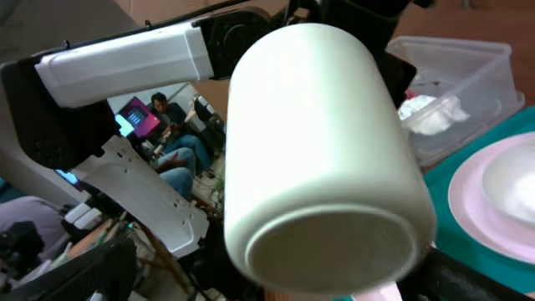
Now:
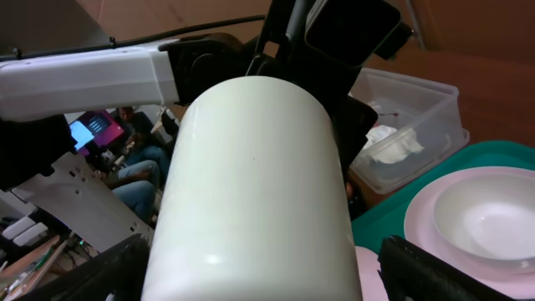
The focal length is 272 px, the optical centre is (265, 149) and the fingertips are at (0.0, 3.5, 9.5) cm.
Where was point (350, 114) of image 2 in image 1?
[386, 71]
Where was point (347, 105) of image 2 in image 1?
[384, 59]
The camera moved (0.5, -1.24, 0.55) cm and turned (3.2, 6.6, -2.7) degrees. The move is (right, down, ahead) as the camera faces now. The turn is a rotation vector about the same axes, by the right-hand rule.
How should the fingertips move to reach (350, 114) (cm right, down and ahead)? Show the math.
Match in image 1: (386, 71)
Lens distortion: small
Corrected for the turn = (386, 71) rotated by (-3.2, -6.6, 2.7) degrees = (352, 95)
Shift in y = 95 − 114 = -19 px
Pixels from centre = 95 − 149 = -54 px
Depth = (focal length × move down − pixels from centre × move ahead) / shift = (272 × (-1.24) − (-54) × 0.55) / (-19) = (-337.28 − (-29.7)) / (-19) = -307.58 / (-19) = 16.2 cm
Right of the camera = (x − centre x) × depth / focal length = (350 − 265) × 16.2 / 272 = 5.1 cm
Down from the camera = (y − centre y) × depth / focal length = (114 − 149) × 16.2 / 272 = -2.1 cm
From the fingertips = (right, down, depth) − fingertips = (5.1, -2.1, 16.2) − (0.0, 3.5, 9.5) = (5.1, -5.6, 6.7) cm
If I closed now, would that point be between the fingertips? no
